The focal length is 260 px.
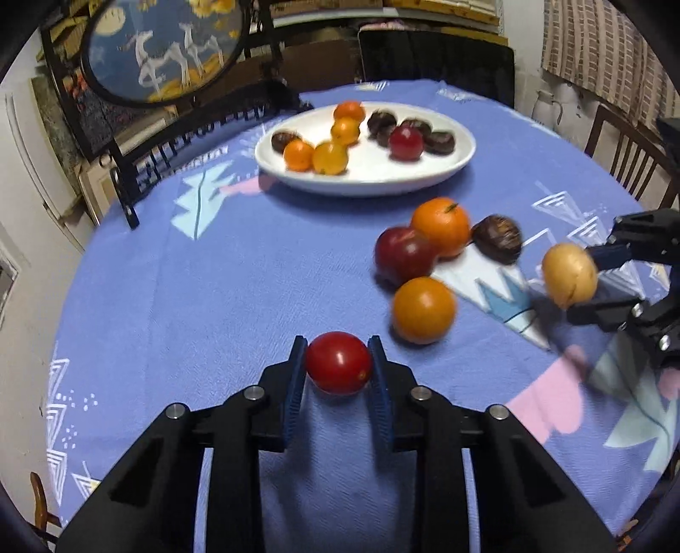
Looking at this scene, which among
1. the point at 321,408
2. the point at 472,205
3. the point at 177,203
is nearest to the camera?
the point at 321,408

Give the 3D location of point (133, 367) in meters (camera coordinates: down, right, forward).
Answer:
(0.070, -0.163, 0.154)

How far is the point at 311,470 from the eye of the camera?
0.109m

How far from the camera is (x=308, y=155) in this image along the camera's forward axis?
0.806ft

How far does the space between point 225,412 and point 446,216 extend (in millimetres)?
165

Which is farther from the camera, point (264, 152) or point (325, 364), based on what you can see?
point (264, 152)

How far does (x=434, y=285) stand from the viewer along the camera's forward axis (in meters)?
0.135

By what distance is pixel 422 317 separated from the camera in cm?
12.7

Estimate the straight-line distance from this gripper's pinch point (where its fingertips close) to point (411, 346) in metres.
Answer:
0.047

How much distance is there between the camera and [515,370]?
123mm

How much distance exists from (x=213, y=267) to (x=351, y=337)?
0.505ft

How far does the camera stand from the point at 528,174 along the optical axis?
242 mm

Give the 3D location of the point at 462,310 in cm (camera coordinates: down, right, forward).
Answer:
(2.0, 8.2, 15.5)

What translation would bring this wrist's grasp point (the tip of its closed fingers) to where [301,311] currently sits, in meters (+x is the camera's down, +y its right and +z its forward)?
(-0.014, -0.023, 0.040)

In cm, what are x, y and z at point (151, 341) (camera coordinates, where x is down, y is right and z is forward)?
(5.0, -14.9, 16.8)

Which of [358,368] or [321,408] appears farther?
[321,408]

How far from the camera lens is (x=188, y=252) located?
22.6 centimetres

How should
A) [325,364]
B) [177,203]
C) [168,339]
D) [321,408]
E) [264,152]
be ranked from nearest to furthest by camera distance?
[325,364]
[321,408]
[168,339]
[264,152]
[177,203]

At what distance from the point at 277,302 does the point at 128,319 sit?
15.6 cm

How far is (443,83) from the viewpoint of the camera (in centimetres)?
53.1

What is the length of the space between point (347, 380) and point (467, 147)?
269mm

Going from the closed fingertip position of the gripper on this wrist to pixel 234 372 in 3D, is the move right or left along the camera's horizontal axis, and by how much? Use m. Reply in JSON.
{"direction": "left", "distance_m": 0.064}

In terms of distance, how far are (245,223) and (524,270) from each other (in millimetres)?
249

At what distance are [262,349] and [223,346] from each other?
0.029 metres

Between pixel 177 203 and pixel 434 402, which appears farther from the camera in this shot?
pixel 177 203

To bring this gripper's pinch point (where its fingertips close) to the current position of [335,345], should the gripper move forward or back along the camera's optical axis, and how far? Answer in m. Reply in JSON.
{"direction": "back", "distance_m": 0.026}

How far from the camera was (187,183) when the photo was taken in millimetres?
319
